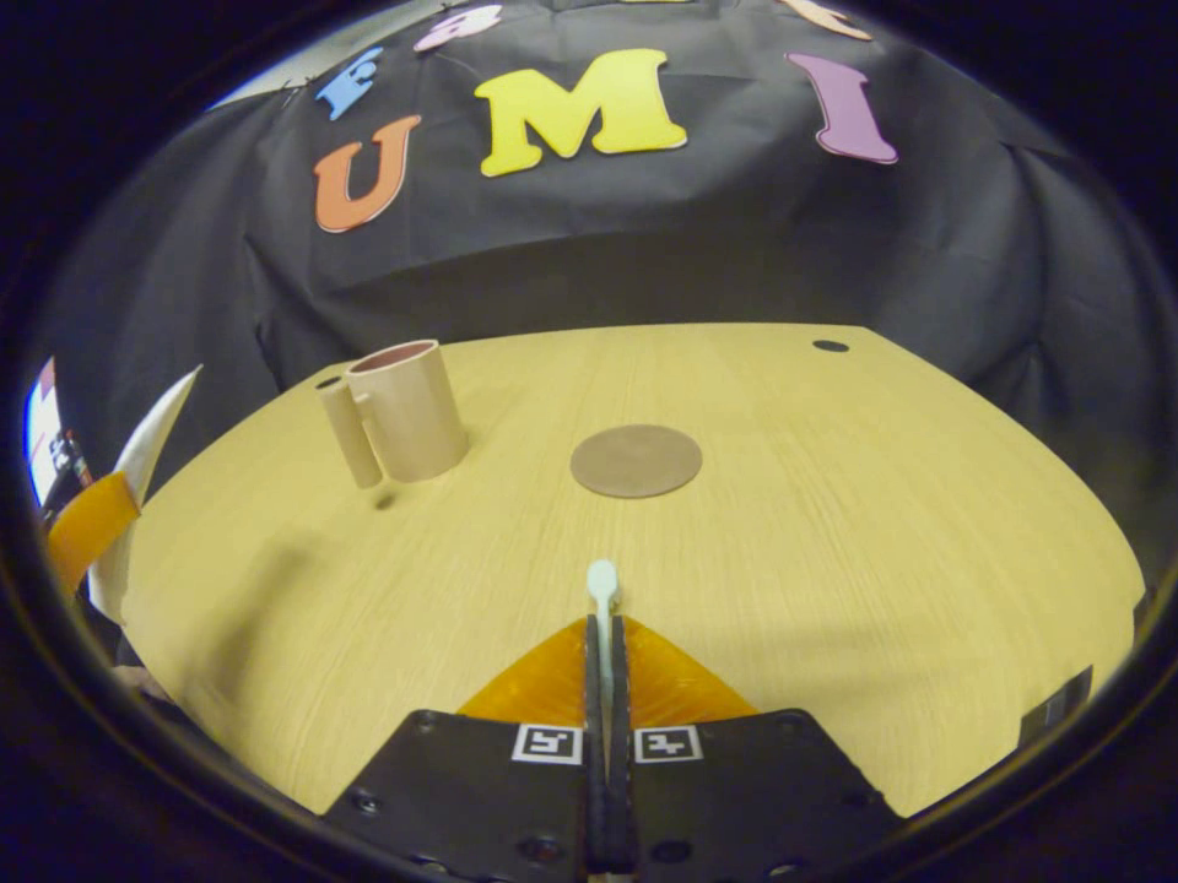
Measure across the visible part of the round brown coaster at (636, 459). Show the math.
Real span ~ 9.6 cm
Opposite edges: (569, 461), (702, 461)
Apparent span = 702 - 569 = 133 px
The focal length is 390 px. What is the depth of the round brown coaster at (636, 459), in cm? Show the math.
Distance = focal length * real span / apparent span = 390 * 9.6 / 133 = 28.2 cm
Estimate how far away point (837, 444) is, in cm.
27.9
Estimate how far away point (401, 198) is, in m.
0.524
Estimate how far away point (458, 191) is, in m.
0.519
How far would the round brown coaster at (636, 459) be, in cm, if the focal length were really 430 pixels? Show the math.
Distance = focal length * real span / apparent span = 430 * 9.6 / 133 = 31.0 cm
